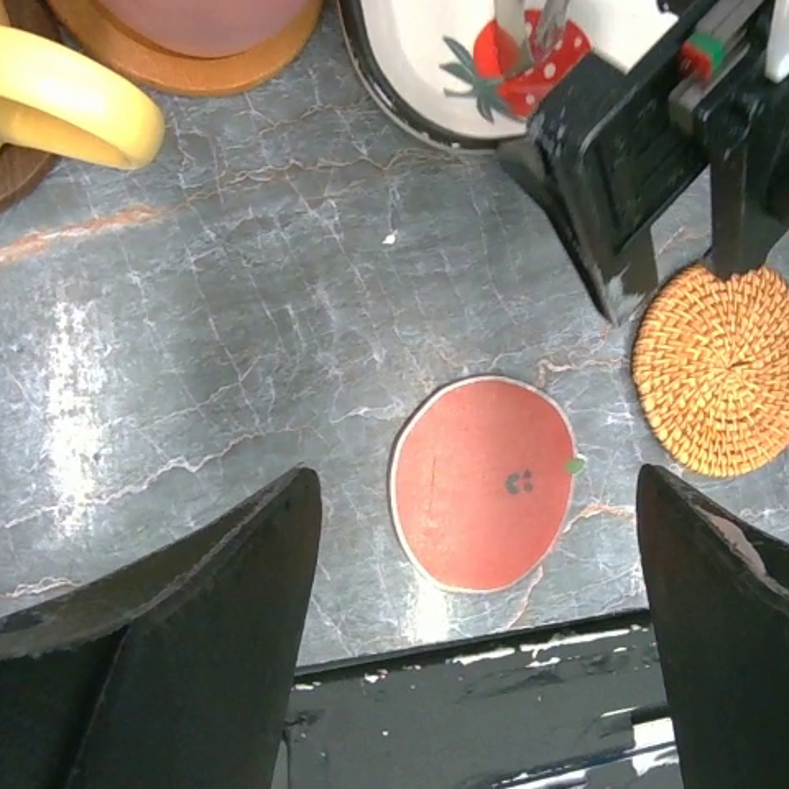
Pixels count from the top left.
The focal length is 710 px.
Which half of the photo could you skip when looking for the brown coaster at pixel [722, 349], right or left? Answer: left
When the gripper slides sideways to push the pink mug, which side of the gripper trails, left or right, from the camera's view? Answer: right
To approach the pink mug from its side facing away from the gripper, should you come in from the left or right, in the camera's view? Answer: left
